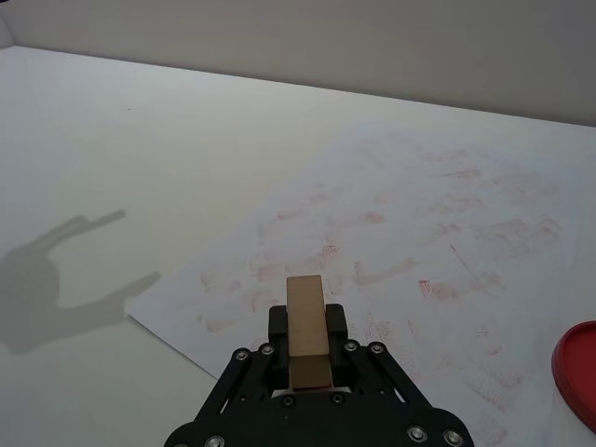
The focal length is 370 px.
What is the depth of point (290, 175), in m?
0.314
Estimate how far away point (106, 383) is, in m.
0.183
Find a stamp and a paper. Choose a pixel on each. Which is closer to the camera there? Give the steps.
Stamp: at (307, 326), depth ≈ 16.3 cm
Paper: at (419, 234), depth ≈ 25.3 cm
Comparison: 16.3 < 25.3
Answer: stamp
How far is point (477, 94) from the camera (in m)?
0.394
